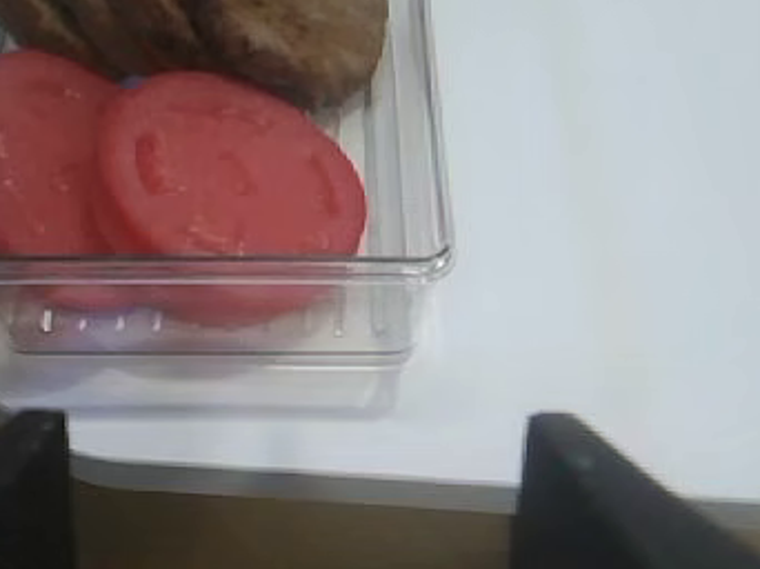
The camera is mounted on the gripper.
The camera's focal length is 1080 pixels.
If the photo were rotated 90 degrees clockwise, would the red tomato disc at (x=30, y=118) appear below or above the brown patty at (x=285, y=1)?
Above.
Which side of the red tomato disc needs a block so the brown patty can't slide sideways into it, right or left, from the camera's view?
Right.
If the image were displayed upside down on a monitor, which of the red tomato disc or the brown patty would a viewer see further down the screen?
The brown patty.
